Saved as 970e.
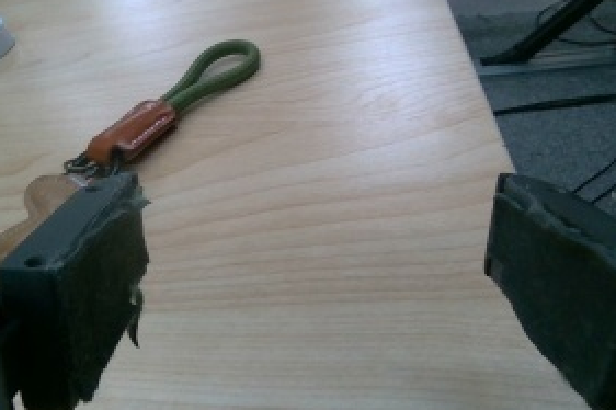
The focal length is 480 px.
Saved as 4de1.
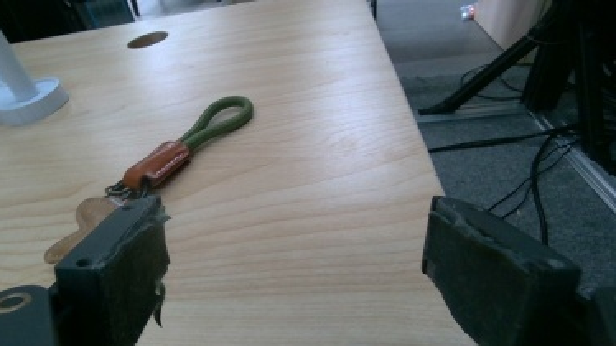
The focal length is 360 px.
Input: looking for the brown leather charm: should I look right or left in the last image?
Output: Left
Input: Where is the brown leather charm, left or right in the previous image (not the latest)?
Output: Left
